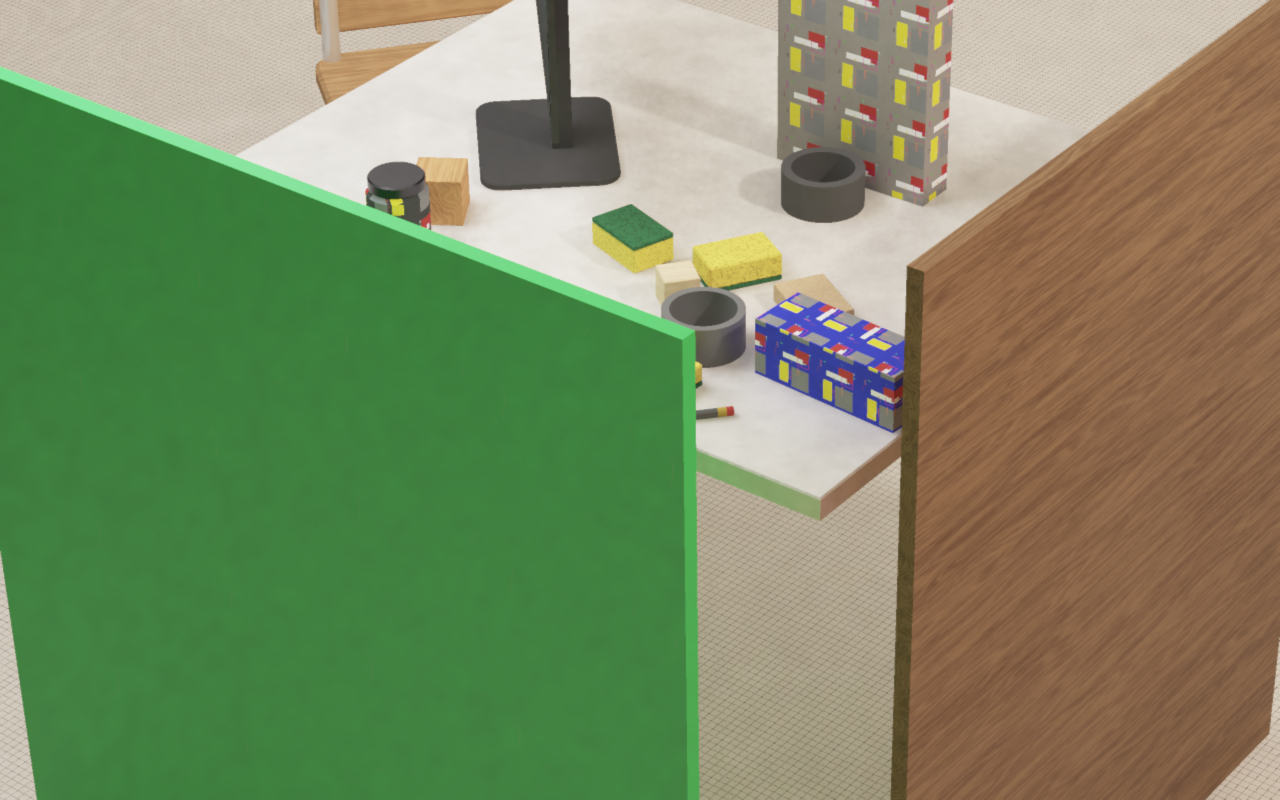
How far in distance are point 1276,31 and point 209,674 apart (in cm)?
140.6

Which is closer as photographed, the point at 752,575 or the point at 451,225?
the point at 451,225

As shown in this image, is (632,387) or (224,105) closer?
(632,387)

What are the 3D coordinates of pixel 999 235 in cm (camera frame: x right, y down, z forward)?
(35.5, -16.3, 328.4)

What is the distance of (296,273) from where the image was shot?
3396 mm

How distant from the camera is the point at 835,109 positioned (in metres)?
3.953

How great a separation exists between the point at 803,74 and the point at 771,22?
2241 mm

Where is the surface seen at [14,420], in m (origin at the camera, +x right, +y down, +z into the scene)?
(-0.722, 0.024, 3.837)

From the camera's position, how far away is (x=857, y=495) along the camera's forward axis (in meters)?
4.850

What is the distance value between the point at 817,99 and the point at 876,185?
0.124m

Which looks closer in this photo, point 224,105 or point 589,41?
point 589,41

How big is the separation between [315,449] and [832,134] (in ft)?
2.711

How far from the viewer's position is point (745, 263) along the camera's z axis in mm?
3770

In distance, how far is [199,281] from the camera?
3503 mm

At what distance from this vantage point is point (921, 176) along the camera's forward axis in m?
3.918

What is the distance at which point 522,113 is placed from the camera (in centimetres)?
413.7

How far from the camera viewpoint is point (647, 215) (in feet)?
12.658
